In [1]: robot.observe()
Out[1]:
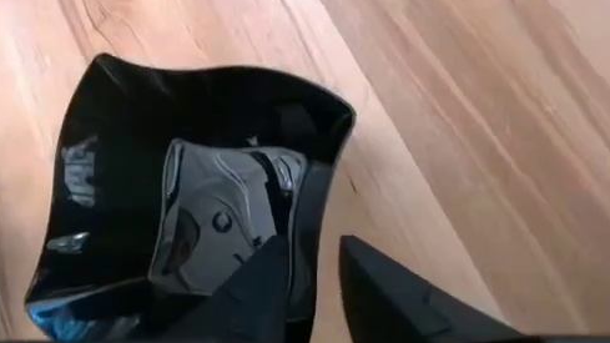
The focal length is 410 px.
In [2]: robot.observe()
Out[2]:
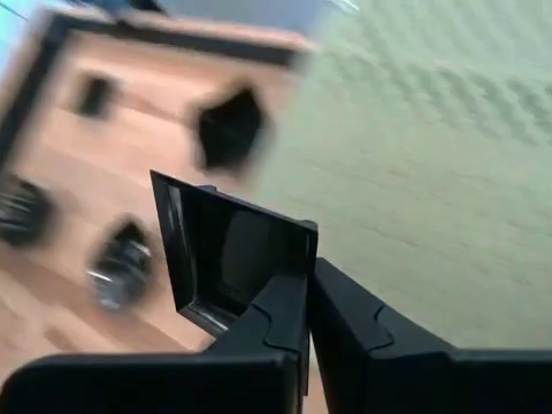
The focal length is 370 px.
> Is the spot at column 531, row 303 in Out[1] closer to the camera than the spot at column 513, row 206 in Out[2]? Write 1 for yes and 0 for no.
1
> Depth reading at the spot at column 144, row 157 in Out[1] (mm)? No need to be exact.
Approx. 117 millimetres
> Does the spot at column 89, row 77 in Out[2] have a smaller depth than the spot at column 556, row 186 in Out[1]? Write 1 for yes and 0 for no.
0
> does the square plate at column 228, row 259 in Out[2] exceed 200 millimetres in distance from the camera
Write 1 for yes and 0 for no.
0
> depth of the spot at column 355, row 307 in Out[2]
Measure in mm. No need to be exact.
Approx. 72 millimetres
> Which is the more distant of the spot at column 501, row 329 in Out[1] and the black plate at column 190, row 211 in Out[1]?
The black plate at column 190, row 211 in Out[1]
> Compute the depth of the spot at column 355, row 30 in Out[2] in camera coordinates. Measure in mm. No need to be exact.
Approx. 391 millimetres
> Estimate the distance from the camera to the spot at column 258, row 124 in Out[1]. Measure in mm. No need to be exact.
Approx. 107 millimetres
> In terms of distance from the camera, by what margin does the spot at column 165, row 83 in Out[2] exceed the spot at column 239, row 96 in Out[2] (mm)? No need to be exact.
Approx. 66 millimetres
